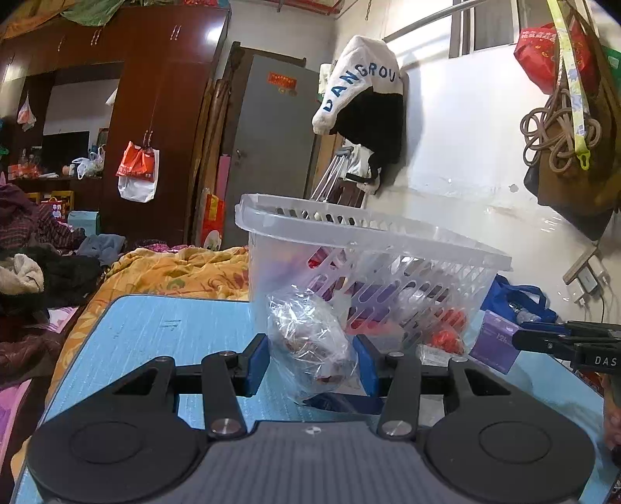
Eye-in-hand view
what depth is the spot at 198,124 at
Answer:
77.0 inches
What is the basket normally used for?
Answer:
It is normally used for holding and carrying household items.
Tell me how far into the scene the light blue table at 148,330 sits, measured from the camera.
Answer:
9.7 inches
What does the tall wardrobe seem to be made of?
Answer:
Dark reddish-brown wood
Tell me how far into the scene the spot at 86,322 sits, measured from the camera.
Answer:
24.9 inches
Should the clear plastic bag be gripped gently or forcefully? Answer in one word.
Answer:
Gently
